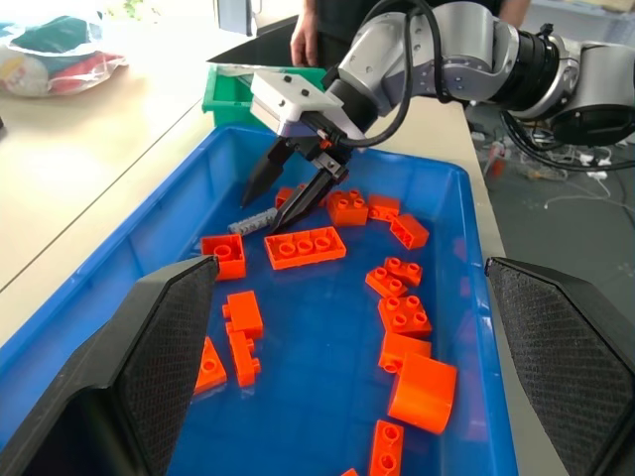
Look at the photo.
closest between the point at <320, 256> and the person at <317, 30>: point at <320, 256>
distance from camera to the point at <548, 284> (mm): 77
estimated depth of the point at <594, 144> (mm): 324
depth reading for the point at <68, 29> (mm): 539
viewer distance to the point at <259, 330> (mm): 251
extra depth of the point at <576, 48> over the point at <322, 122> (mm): 46
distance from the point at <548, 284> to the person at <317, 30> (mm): 827
